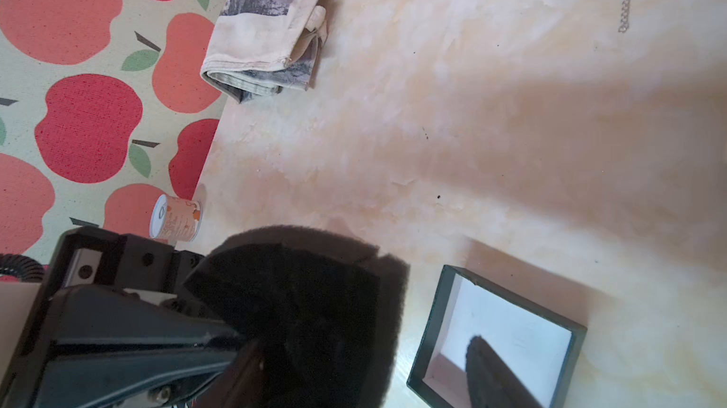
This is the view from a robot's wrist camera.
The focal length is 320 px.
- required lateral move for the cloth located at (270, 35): left
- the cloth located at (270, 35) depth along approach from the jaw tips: 0.419 m
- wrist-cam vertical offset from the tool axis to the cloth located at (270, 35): up 0.057 m
